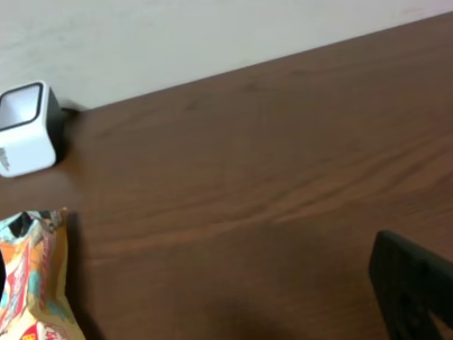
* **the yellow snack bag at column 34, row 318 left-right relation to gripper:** left
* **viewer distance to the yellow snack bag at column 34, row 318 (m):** 0.22
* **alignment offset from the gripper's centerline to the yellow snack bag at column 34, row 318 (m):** left 0.09, then down 0.12
